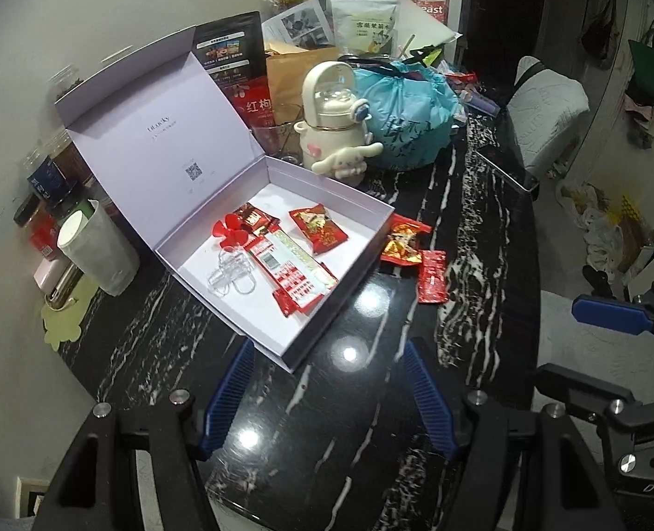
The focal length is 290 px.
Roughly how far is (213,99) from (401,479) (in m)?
0.543

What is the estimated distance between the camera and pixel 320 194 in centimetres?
40.6

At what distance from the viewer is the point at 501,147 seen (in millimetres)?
526

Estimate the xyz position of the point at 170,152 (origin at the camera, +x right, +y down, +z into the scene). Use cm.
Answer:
(-21.2, -15.2, 32.1)

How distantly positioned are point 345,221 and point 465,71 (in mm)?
771

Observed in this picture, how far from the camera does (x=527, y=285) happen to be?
1.104 feet

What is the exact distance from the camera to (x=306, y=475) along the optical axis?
23.2cm

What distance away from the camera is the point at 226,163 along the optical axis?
0.376m

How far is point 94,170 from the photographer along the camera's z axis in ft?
0.844

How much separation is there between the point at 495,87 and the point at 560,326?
0.846 meters

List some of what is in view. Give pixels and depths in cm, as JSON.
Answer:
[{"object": "white cup", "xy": [92, 247], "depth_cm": 28.3}, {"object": "red-gold packet", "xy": [405, 242], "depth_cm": 35.4}, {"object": "cream cartoon bottle", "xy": [334, 118], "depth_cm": 32.7}, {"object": "red plastic flower", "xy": [231, 234], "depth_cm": 37.3}, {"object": "red sachet", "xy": [433, 277], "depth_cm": 34.3}, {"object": "open lavender box", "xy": [347, 191], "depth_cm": 37.2}]

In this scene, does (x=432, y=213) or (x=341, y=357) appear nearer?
(x=341, y=357)

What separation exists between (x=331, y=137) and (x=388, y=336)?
0.848 ft

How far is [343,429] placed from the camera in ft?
0.848

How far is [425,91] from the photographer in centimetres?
35.3

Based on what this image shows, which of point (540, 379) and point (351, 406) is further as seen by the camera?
point (351, 406)

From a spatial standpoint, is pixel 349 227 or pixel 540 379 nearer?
pixel 540 379

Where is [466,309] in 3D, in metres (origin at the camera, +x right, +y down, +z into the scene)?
(0.175, 0.055, 0.325)
